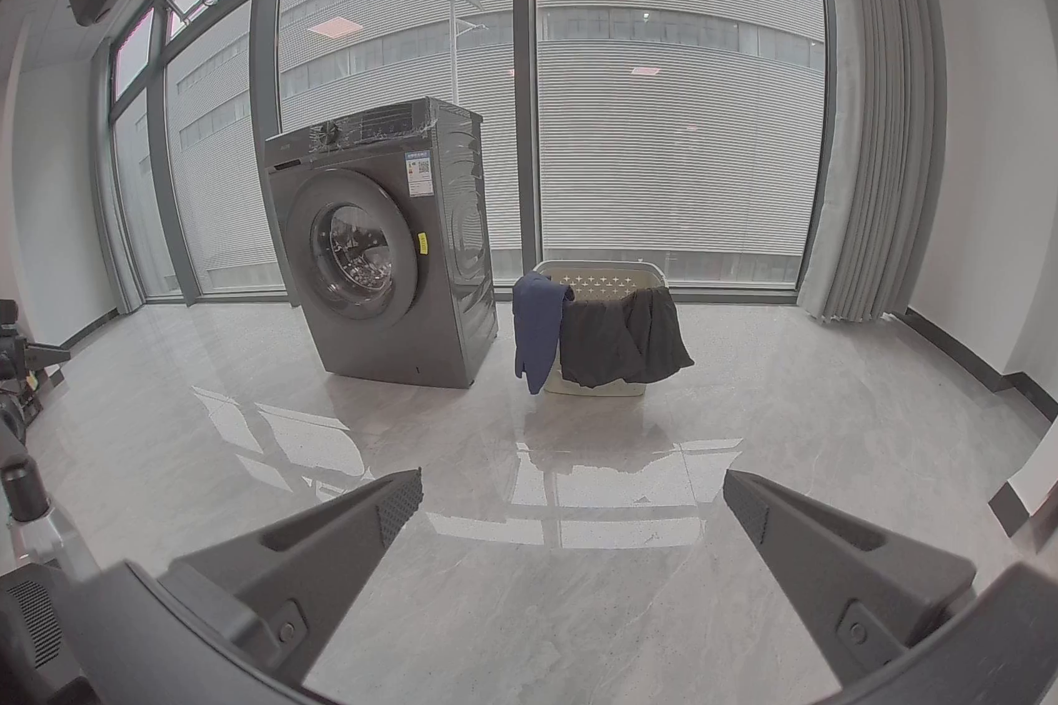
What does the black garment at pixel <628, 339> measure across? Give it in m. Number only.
0.217
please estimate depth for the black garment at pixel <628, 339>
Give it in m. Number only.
0.811
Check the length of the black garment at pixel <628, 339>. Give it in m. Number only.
0.313
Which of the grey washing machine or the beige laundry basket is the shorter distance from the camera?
grey washing machine
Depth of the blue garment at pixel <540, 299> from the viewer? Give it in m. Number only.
0.797
